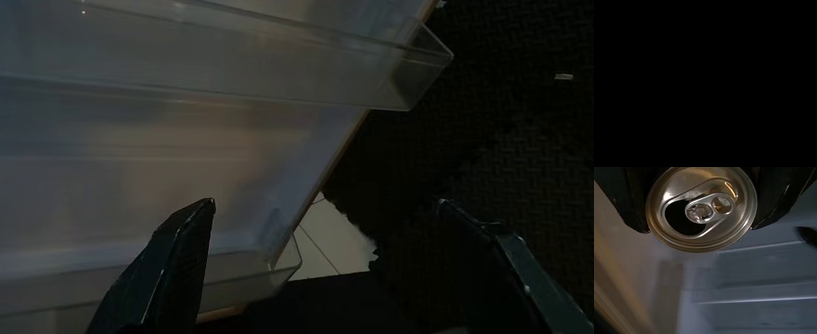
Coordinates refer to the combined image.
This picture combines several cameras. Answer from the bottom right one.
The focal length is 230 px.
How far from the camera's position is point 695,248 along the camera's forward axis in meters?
0.10

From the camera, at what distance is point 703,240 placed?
97 millimetres

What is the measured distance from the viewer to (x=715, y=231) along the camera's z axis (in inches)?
3.78

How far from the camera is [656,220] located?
0.293 ft

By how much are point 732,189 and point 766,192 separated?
0.040 ft

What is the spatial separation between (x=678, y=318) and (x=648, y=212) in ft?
1.54

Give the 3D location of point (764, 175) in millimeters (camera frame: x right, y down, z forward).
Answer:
(21, -27, 84)

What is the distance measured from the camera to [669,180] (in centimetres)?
8.0

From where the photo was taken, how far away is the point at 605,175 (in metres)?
0.07

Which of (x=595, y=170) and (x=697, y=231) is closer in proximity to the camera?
(x=595, y=170)

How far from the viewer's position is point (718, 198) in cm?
8.6

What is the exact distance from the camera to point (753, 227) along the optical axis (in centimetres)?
9.8

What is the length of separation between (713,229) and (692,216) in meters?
0.01

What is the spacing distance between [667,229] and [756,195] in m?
0.04

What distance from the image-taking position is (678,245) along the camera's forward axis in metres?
0.10

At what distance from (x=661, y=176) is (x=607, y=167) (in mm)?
20

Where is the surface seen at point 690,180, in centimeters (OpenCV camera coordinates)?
(-0.6, -2.5, 8.2)

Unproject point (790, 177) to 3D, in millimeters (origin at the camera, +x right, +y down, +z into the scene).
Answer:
(26, -22, 73)

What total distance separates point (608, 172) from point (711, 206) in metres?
0.04
